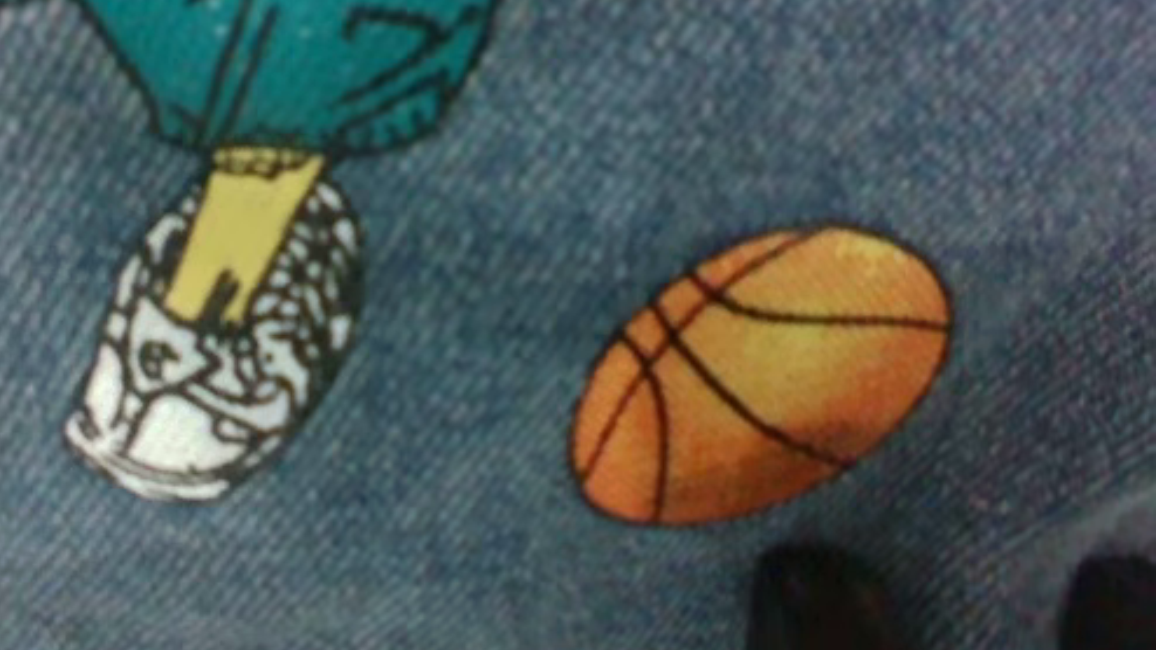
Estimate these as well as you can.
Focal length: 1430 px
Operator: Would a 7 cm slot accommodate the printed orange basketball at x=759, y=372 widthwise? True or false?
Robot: True
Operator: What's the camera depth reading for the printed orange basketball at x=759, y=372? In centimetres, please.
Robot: 10 cm
